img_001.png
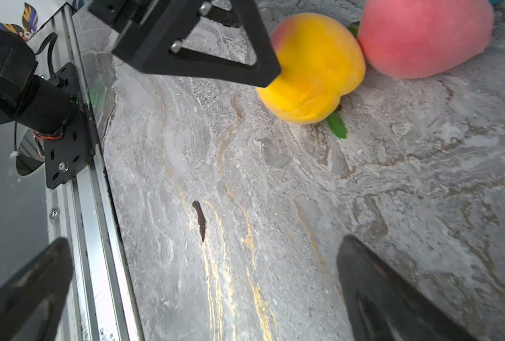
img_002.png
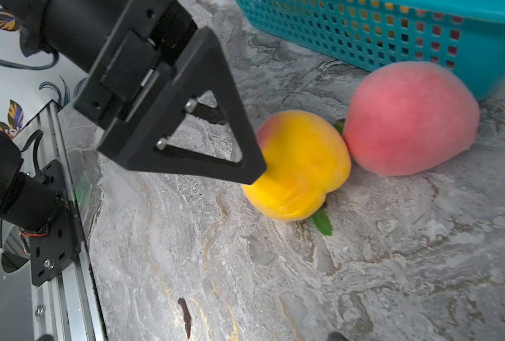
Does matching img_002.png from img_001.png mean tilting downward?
No.
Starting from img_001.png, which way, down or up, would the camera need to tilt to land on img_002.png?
Up.
